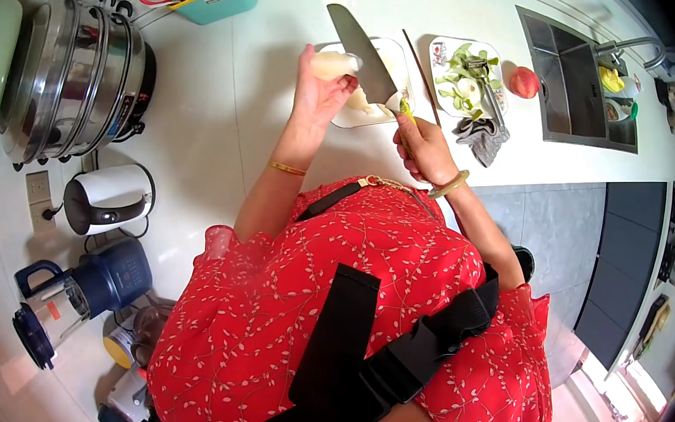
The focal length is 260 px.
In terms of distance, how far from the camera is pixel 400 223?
232mm

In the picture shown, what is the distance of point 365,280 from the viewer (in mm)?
170

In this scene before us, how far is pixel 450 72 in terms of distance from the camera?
1.619 ft

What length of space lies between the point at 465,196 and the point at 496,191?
1.310 m

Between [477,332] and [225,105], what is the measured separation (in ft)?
2.046

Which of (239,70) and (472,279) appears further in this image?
(239,70)

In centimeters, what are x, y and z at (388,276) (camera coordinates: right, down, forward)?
(3.7, 4.7, 18.2)

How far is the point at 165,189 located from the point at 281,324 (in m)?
0.618

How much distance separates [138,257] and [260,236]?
56.9 centimetres

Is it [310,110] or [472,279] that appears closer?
[472,279]

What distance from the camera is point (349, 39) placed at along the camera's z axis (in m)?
0.299

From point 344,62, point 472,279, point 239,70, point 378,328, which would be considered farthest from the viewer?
point 239,70

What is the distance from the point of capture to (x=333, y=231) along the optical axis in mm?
215

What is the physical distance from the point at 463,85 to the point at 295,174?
43.4 cm

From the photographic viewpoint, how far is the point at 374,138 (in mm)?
534

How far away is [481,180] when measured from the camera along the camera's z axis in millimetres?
1363

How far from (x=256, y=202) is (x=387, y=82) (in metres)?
0.237

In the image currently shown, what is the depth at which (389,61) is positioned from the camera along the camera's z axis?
47.7 cm

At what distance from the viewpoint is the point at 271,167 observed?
1.123 feet

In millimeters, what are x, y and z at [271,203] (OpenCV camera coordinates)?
(-86, -10, 338)

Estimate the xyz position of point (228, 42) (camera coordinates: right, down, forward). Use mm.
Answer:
(-256, -411, 496)

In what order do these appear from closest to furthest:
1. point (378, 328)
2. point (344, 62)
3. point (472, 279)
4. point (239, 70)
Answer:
point (378, 328), point (472, 279), point (344, 62), point (239, 70)
